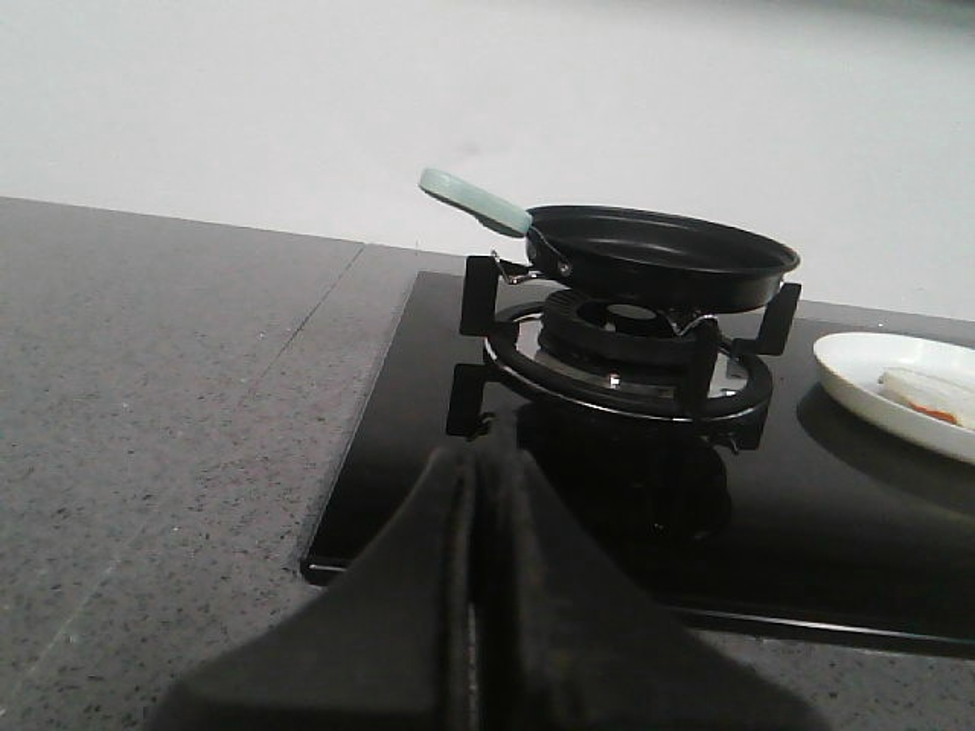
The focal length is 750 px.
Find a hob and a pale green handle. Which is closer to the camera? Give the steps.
Hob: at (404, 472), depth ≈ 31.8 cm
Pale green handle: at (476, 200), depth ≈ 36.0 cm
Compare the depths: 31.8 < 36.0
Closer: hob
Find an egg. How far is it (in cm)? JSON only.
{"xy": [930, 390], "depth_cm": 45.9}
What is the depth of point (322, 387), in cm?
39.6
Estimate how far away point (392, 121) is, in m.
0.692
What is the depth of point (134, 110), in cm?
68.6
